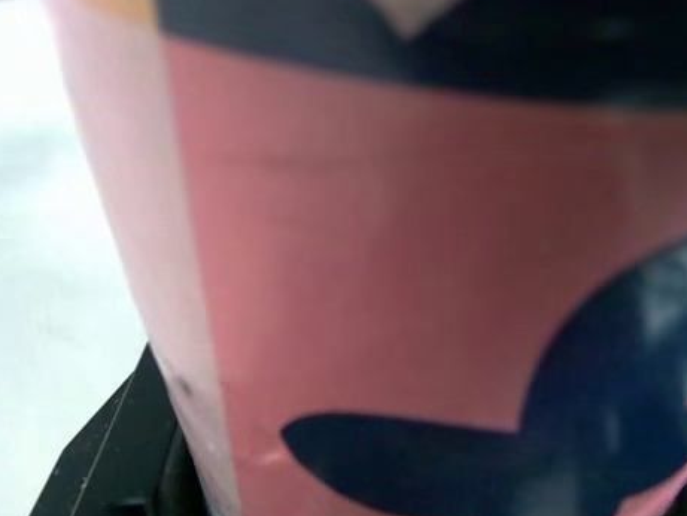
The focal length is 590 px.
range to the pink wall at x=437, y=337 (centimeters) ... 5
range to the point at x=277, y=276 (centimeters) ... 5
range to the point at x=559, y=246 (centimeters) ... 4
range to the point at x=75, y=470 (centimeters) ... 6
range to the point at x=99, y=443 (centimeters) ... 6
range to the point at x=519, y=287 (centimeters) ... 4
